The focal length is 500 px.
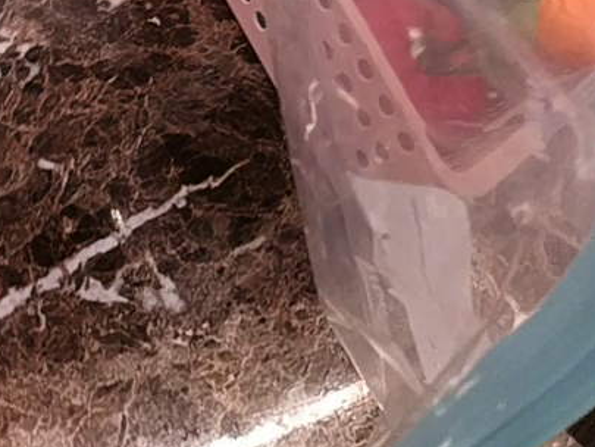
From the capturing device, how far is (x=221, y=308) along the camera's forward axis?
0.213 metres

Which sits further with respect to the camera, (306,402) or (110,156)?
(306,402)

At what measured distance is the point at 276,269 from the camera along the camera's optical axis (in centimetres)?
22.6

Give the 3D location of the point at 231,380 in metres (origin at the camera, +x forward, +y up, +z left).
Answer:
(0.210, -0.068, 0.029)

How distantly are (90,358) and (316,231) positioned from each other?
115 mm

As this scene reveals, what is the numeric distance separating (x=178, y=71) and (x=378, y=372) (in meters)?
0.170

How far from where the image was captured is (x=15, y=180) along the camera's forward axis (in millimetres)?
180

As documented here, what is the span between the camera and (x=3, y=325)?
17.3 cm

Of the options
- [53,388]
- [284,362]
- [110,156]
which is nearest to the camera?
[53,388]

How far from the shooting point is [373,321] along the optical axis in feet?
0.776

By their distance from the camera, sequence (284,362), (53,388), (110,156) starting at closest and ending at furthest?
(53,388), (110,156), (284,362)

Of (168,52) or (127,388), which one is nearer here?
(127,388)

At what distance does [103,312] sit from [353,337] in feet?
0.378

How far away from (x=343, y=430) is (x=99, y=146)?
6.72 inches

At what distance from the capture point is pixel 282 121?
23.4 cm

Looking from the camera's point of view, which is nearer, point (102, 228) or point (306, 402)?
point (102, 228)

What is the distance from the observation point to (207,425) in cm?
20.3

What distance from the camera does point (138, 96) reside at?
20.6cm

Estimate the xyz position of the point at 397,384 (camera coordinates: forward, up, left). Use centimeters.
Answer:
(23.9, -8.0, -4.9)

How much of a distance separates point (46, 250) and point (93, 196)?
29 millimetres

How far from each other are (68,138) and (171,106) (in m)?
0.047

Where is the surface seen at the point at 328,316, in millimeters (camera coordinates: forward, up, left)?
(234, -44, -14)

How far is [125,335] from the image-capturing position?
193 millimetres
